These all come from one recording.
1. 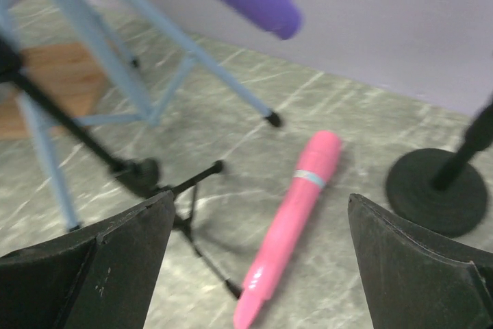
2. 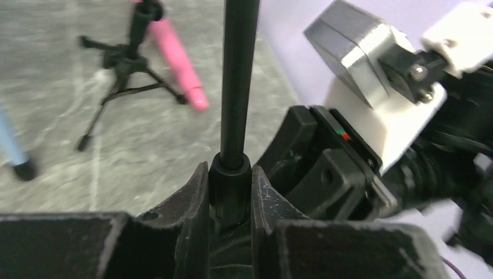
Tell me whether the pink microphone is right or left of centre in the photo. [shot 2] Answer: Left.
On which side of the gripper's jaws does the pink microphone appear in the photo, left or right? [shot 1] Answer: Right.
